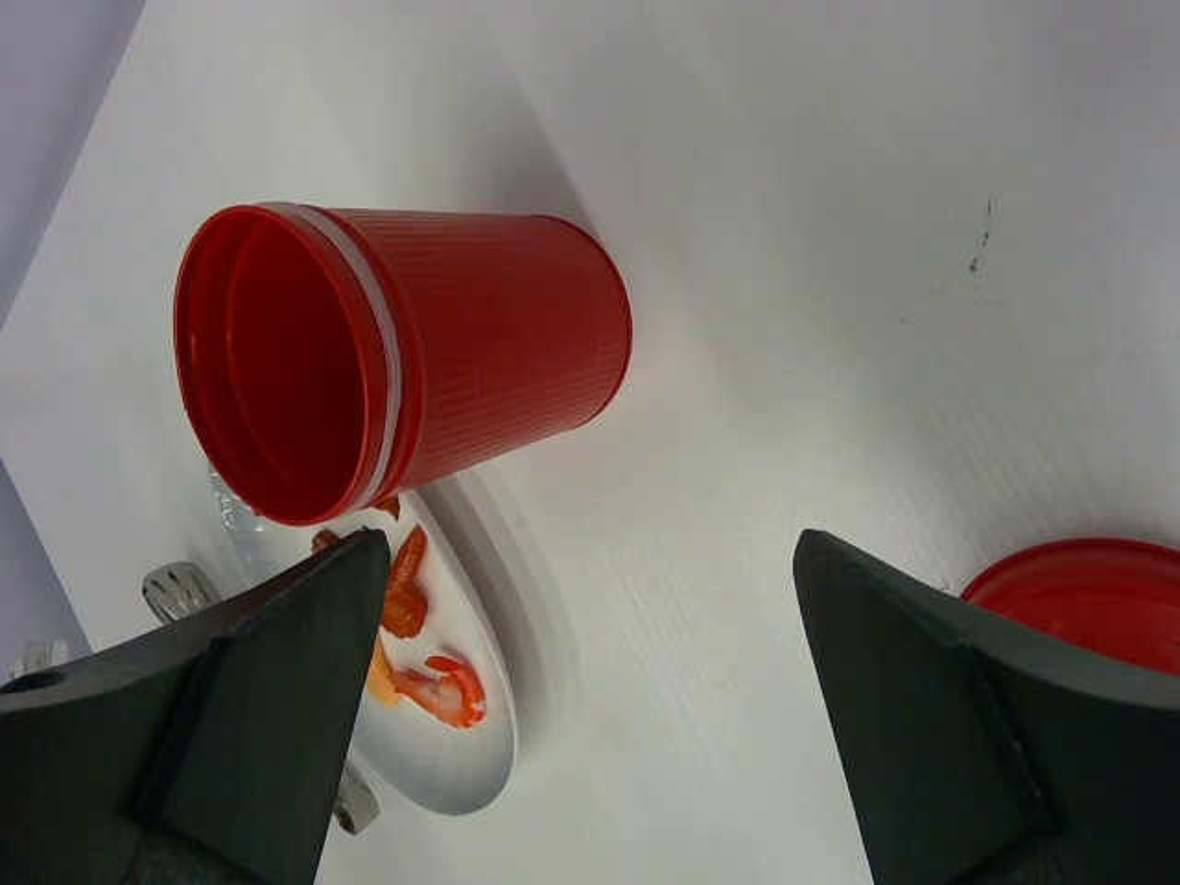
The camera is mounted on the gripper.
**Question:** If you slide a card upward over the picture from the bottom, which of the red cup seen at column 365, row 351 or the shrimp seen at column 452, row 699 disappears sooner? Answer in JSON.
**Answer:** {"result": "the shrimp"}

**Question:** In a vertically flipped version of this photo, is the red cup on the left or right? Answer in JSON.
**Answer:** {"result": "left"}

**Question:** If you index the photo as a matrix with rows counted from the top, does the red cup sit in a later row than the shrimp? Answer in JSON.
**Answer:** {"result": "no"}

